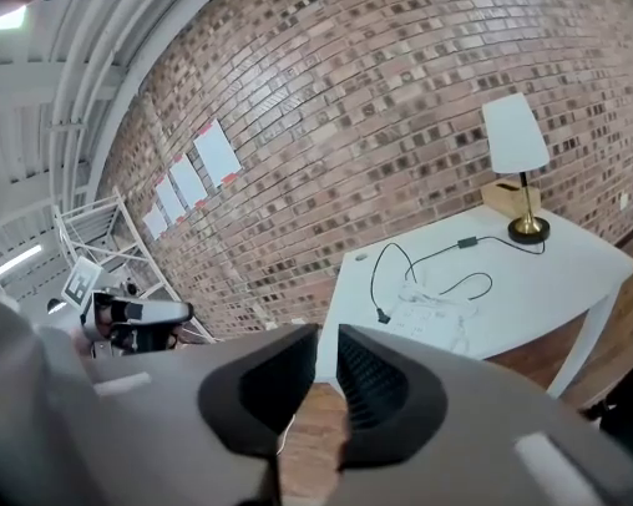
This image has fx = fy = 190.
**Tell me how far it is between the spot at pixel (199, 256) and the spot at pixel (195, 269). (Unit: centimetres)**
It's about 17.7 centimeters.

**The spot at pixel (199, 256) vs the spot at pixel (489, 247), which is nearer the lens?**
The spot at pixel (489, 247) is closer to the camera.

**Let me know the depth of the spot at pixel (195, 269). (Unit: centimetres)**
It's roughly 132.7 centimeters from the lens.

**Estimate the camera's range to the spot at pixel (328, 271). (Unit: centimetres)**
It's about 98.6 centimeters away.

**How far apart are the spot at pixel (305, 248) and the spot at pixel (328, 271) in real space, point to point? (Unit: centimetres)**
I get 16.7 centimeters.

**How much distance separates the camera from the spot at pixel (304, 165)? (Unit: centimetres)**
About 76.0 centimeters from the camera.

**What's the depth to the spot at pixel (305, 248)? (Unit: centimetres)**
95.9 centimeters, roughly.

